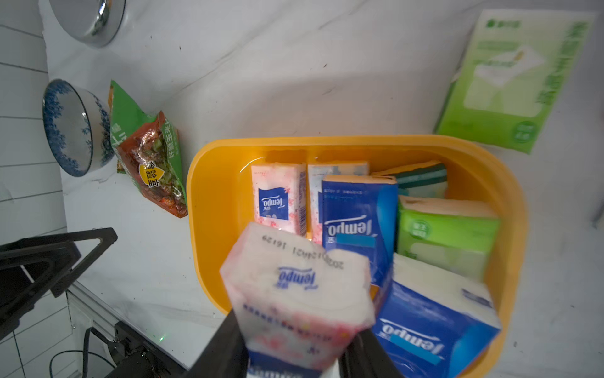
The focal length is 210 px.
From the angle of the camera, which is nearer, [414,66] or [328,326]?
[328,326]

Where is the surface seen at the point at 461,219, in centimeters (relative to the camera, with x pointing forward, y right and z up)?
(12.4, 9.8, -1.7)

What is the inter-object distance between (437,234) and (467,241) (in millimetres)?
16

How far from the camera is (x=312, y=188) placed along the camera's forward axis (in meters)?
0.190

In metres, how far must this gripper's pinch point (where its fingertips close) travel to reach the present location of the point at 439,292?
0.083

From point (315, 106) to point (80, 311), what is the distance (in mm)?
688

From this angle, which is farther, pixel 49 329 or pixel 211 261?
pixel 49 329

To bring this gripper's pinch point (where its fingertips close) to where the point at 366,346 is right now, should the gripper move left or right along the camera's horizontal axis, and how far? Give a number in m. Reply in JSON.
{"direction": "right", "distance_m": 0.022}

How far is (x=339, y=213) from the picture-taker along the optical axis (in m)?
0.153

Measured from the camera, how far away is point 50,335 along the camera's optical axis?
51.0 centimetres

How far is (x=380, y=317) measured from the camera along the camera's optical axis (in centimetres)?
12.9

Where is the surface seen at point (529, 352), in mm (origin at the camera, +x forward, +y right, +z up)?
(174, 194, -125)

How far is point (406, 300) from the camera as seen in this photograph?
12.0cm

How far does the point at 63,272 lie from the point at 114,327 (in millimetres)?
388

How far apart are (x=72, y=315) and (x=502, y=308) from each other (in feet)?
2.650

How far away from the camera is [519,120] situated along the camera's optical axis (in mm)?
132

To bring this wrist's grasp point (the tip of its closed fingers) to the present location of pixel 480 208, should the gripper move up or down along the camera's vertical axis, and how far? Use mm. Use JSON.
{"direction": "up", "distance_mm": 40}

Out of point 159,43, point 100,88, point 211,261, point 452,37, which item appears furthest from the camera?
point 100,88

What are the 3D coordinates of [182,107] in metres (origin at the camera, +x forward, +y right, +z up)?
(0.271, -0.143, 0.097)

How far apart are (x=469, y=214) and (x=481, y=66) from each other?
8.8cm

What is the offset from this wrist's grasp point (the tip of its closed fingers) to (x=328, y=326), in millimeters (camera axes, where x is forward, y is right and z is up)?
(-31, 10, 12)

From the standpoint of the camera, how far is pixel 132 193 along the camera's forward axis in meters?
0.344

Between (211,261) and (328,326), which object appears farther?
(211,261)

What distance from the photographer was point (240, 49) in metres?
0.227

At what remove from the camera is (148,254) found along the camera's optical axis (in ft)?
1.168

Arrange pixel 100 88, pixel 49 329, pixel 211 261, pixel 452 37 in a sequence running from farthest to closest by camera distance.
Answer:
pixel 49 329 > pixel 100 88 > pixel 211 261 > pixel 452 37

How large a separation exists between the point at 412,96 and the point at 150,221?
38.6cm
